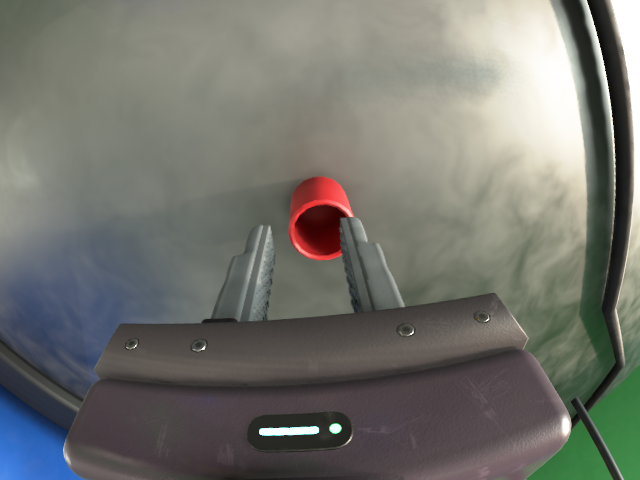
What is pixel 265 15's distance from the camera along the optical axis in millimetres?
157

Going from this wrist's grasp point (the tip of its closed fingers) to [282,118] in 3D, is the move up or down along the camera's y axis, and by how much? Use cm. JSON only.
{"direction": "up", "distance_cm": 7.8}

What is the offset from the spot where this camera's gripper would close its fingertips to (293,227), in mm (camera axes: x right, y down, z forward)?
(-8, -6, 15)

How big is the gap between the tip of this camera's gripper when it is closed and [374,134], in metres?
0.090

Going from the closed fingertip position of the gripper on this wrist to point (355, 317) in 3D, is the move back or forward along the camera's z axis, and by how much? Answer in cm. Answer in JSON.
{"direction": "back", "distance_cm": 8.8}

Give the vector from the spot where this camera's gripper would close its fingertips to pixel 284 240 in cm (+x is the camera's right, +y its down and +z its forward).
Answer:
(-2.0, 0.1, 7.0)

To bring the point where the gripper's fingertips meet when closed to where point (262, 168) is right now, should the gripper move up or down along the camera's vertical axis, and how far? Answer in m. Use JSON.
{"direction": "up", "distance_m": 0.048}

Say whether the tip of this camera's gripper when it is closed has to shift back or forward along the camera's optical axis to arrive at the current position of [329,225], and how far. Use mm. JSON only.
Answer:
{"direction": "forward", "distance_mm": 59}

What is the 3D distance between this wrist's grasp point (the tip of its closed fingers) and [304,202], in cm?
2.3

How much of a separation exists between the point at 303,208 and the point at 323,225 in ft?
0.181

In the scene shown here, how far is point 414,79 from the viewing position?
181 mm

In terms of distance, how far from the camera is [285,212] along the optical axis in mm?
223

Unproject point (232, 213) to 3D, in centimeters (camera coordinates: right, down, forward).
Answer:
(-6.4, -1.9, 22.1)

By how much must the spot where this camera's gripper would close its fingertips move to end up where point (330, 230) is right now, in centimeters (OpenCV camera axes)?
(1.4, -0.5, 5.2)

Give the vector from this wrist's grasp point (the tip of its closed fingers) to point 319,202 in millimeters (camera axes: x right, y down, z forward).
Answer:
(7, -20, 8)

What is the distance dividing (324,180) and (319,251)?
4.8 centimetres

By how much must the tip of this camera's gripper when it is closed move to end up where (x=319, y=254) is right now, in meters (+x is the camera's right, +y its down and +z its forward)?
(0.007, 0.010, 0.027)

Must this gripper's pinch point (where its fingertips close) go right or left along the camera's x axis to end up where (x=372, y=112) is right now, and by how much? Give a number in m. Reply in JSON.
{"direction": "right", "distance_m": 0.042}

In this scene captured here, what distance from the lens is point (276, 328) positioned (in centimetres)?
7.4

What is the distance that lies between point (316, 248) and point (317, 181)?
1.74 inches
